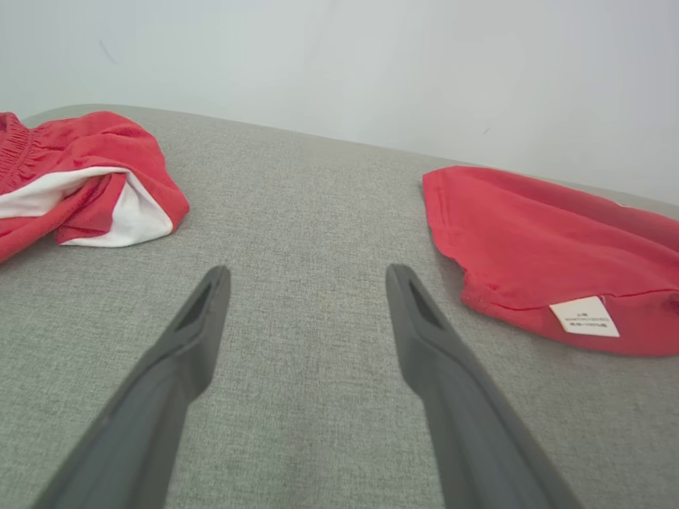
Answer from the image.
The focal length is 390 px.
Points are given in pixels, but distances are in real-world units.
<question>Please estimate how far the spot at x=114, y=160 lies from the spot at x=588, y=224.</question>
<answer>Looks like 325 millimetres.</answer>
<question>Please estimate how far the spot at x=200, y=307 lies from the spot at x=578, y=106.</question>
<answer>Looks like 698 millimetres.</answer>
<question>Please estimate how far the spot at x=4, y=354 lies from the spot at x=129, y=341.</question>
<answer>Looks like 57 millimetres.</answer>
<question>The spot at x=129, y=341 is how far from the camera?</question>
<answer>Around 184 millimetres.</answer>
